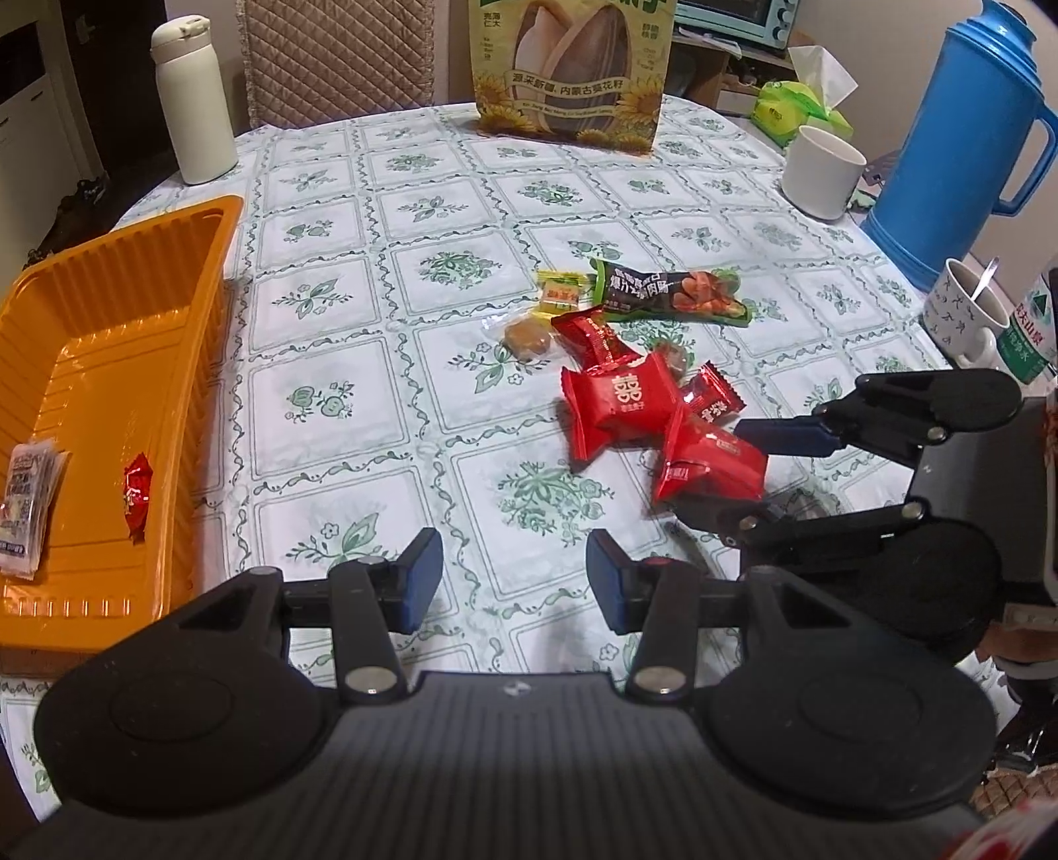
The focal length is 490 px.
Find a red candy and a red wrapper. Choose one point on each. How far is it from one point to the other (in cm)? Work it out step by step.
Red candy: at (586, 333), depth ≈ 26.6 cm
Red wrapper: at (626, 398), depth ≈ 23.1 cm
Gap across the image ≈ 4.0 cm
Depth gap = 26.6 - 23.1 = 3.5 cm
Total distance = √(gap across the image² + depth gap²) = √(4.0² + 3.5²) = 5.3 cm
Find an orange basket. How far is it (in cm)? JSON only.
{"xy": [112, 333], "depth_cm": 26.8}
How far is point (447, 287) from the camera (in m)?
0.31
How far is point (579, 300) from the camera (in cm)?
29.7
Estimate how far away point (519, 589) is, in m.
0.20
